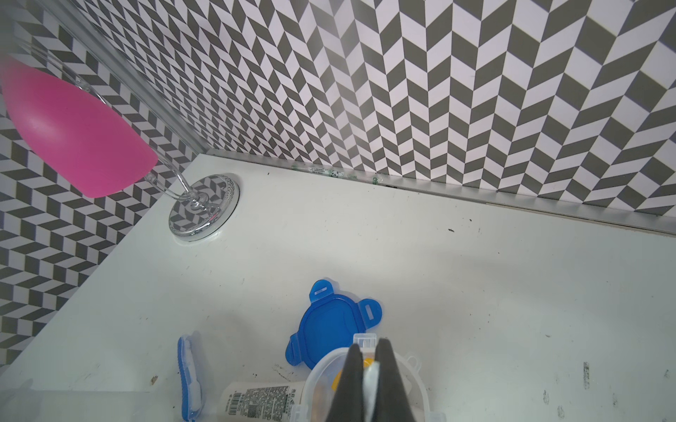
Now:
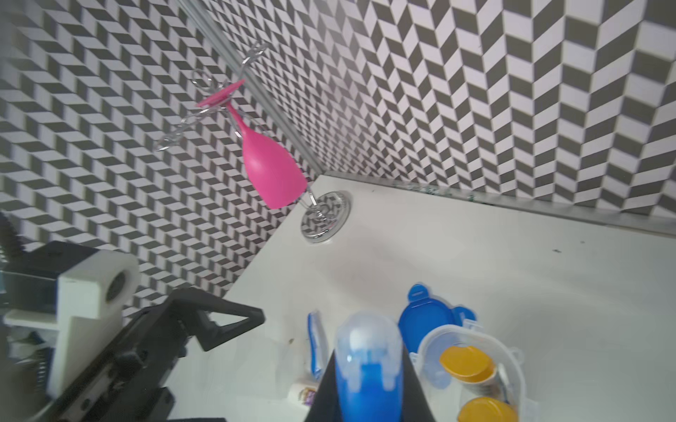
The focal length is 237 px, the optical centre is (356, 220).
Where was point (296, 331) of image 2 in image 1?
[161, 366]
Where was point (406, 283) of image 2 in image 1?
[305, 280]
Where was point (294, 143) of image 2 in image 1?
[154, 109]
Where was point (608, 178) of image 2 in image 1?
[488, 159]
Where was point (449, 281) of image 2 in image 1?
[353, 272]
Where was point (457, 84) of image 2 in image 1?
[352, 44]
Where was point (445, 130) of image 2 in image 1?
[343, 102]
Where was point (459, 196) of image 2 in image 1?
[363, 179]
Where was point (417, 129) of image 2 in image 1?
[312, 98]
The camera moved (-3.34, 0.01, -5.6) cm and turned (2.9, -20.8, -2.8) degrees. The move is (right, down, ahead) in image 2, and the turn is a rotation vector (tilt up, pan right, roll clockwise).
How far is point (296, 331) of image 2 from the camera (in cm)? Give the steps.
In image 1: (161, 366)
Lens distortion: small, but non-square pixels can throw off triangulation
Estimated depth ≈ 44.5 cm
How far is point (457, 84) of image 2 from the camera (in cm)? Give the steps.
In image 1: (352, 44)
Lens distortion: small, but non-square pixels can throw off triangulation
Estimated depth ≈ 30.8 cm
